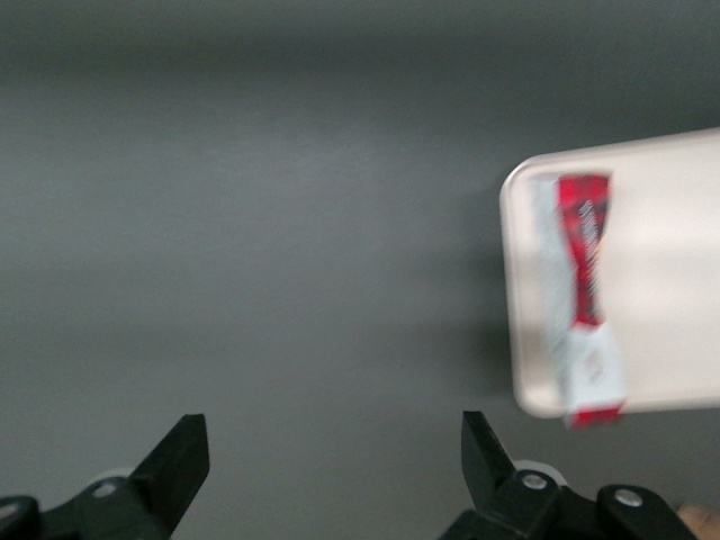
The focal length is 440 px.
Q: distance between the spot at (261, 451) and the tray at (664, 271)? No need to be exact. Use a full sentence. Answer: In the real scene, the spot at (261, 451) and the tray at (664, 271) are separated by 47 centimeters, point to point.
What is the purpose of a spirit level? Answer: Checking whether a surface is level
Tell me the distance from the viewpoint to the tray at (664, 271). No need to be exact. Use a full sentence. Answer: The z-distance from the camera to the tray at (664, 271) is 42 centimeters.
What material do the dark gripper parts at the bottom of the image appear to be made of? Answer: They appear to be made of black plastic or coated metal.
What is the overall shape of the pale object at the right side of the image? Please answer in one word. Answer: Rectangular
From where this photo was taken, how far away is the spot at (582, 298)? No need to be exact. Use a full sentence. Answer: The spot at (582, 298) has a depth from the camera of 35 centimeters.
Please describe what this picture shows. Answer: The picture shows a plain grey surface with a pale, round-cornered tray at the right, a slender red and white packet lying on it, and black gripper parts along the bottom edge.
